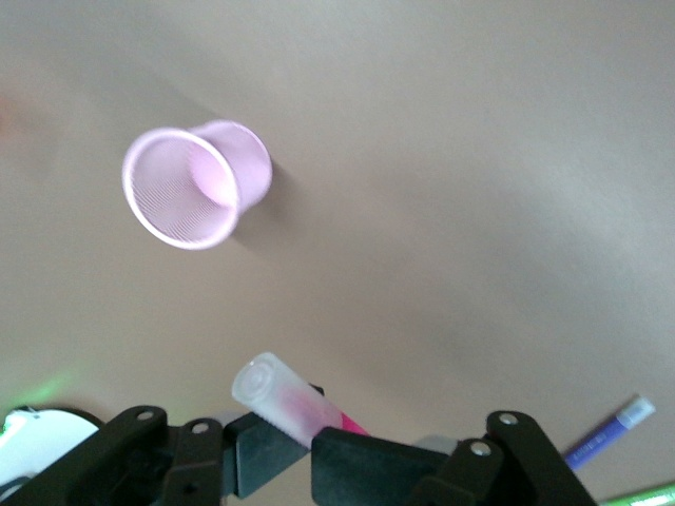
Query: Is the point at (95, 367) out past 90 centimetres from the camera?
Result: No.
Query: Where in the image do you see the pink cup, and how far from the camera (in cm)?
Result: (194, 183), 39 centimetres
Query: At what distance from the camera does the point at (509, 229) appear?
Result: 38 centimetres.
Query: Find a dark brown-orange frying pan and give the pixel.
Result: I don't see a dark brown-orange frying pan.
